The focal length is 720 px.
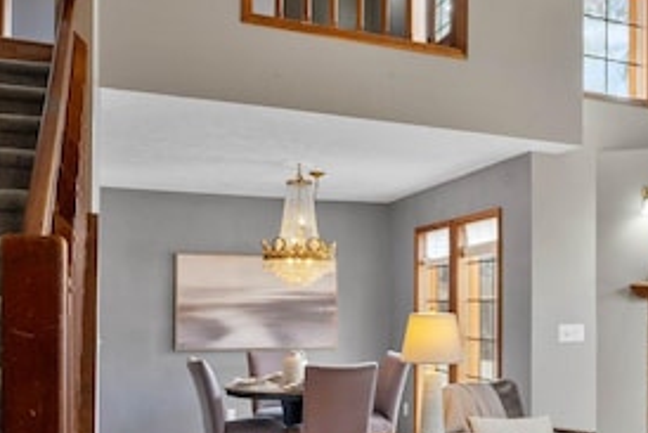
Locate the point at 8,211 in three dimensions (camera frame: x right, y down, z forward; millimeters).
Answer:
(-1043, 1, 2704)

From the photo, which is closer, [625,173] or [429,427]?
[429,427]

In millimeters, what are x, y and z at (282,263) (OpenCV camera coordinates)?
(-269, 359, 5365)

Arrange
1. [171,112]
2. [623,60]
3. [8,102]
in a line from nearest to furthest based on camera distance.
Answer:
1. [8,102]
2. [171,112]
3. [623,60]

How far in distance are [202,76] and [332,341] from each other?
3.90 metres

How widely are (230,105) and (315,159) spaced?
1.44 metres

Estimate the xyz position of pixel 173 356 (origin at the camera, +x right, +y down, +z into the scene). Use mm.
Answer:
(-1338, 1314, 6920)

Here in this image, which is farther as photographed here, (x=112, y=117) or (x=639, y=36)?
(x=639, y=36)

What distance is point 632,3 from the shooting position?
5.53 m

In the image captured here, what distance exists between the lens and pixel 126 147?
207 inches

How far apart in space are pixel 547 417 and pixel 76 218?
3.65 meters

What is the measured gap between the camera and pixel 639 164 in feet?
16.0

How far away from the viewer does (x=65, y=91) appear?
1.65m

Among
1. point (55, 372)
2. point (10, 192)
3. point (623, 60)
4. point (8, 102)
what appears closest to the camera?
point (55, 372)

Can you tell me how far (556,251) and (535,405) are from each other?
107cm

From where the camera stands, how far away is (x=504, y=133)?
176 inches

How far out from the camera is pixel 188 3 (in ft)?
13.2

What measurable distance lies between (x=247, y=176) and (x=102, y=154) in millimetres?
1158

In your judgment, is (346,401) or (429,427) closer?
(429,427)

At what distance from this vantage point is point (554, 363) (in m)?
4.73

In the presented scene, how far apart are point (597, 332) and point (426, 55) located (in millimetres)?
2232

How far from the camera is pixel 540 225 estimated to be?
190 inches

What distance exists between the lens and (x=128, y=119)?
4.48 metres
